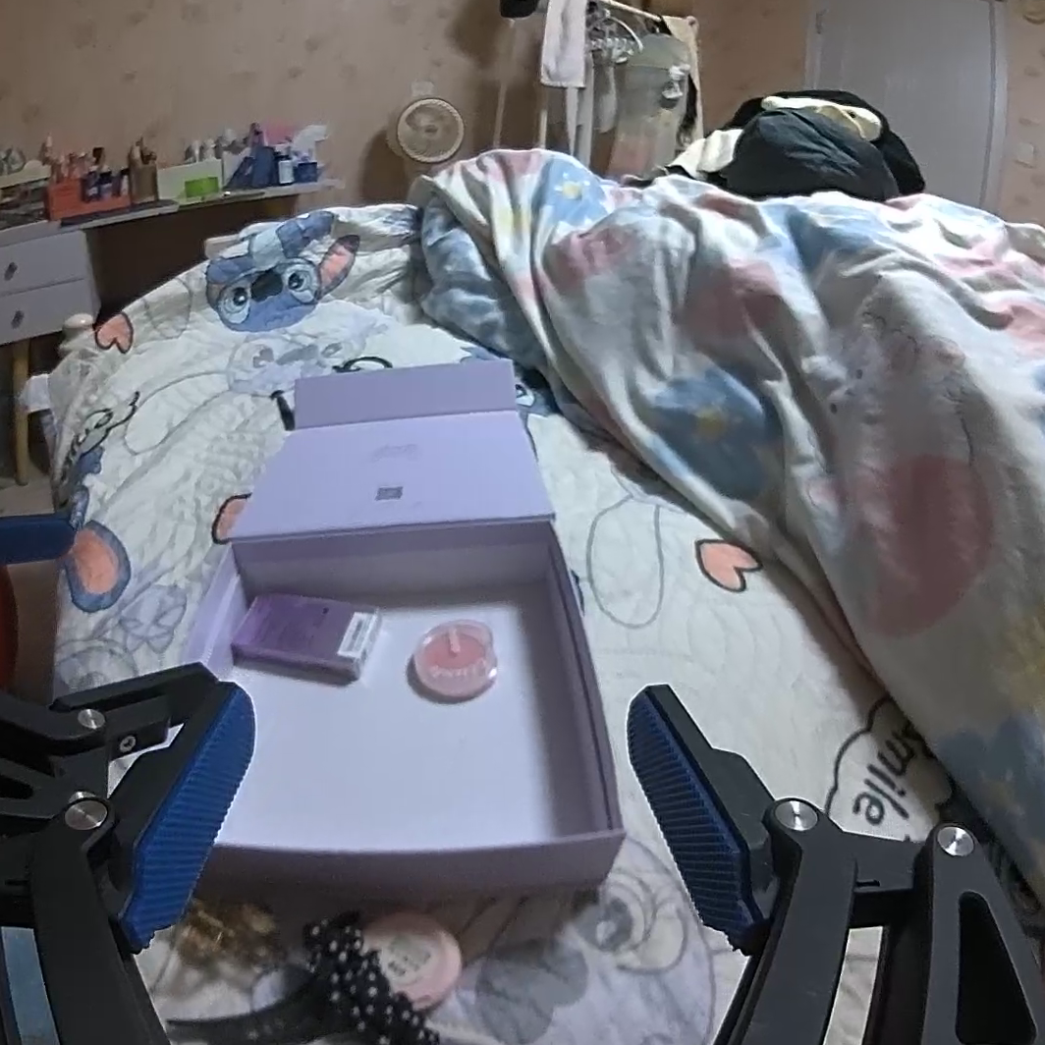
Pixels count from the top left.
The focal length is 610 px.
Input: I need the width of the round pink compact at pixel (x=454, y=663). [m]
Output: 0.053 m
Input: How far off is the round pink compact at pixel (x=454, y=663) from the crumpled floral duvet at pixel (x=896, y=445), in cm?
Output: 33.1 cm
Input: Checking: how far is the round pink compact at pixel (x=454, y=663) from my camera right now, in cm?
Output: 35.8 cm
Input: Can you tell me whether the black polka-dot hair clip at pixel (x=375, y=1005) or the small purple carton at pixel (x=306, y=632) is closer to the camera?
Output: the black polka-dot hair clip
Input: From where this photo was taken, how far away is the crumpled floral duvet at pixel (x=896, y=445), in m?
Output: 0.323 m
